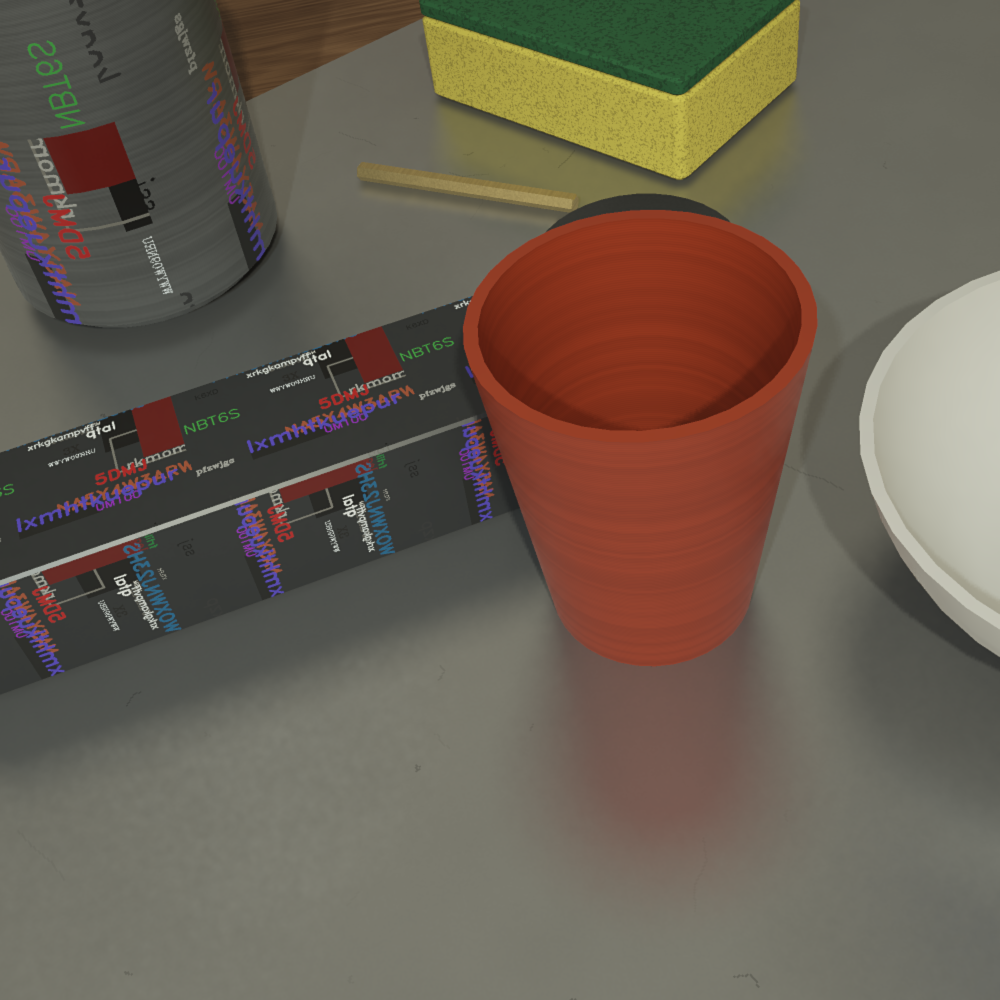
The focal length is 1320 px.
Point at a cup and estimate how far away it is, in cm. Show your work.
Position in the image: (642, 361)
Edge pixels: (566, 628), (668, 210)
Span in pixels = √((668 - 566)² + (628 - 210)²) = 430 px
Actual span ≈ 10.0 cm
Distance from the camera = focal length · actual span / span in pixels = 1320 · 10.0 / 430 = 30.7 cm
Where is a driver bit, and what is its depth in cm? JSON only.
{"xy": [468, 187], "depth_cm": 44.4}
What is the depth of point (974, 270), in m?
0.393
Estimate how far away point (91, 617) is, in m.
0.322
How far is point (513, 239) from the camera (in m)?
0.429
